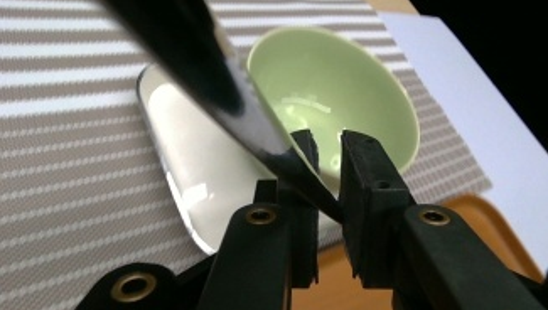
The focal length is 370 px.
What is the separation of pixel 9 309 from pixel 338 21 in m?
0.361

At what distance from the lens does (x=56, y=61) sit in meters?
0.250

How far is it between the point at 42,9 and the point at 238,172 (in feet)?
0.588

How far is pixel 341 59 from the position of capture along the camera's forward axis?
268 millimetres

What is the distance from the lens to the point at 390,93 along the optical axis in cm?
26.1

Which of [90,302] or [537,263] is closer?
[90,302]

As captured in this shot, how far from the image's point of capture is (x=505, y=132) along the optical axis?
0.408 meters

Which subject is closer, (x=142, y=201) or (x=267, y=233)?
(x=267, y=233)

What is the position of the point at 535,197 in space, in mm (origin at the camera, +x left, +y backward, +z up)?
(-275, -362, -45)

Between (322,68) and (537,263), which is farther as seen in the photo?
(537,263)

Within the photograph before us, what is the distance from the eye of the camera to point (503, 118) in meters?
0.422

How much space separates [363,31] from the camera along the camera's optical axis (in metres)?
0.401

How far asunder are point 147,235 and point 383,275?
160mm

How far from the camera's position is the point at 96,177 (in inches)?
8.62

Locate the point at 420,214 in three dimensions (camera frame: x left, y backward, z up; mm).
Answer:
(-31, -76, -13)

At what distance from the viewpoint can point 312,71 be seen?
0.901 feet

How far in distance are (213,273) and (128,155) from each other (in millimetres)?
190

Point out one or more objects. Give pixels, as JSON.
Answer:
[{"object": "spoon handle", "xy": [198, 61]}]
